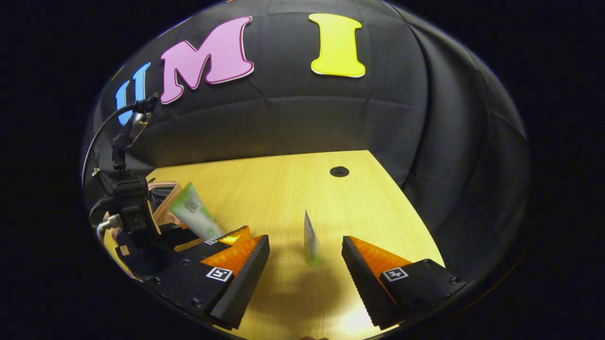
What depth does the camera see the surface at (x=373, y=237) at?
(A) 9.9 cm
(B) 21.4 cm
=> B
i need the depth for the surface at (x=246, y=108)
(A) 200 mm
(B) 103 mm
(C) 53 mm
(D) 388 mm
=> D
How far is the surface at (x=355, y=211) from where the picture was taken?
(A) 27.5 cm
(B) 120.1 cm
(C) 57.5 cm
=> A
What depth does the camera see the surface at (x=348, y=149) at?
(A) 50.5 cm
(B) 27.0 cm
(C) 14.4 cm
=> A
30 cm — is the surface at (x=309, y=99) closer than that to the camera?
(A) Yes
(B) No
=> B
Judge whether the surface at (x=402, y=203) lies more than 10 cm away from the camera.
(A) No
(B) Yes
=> B
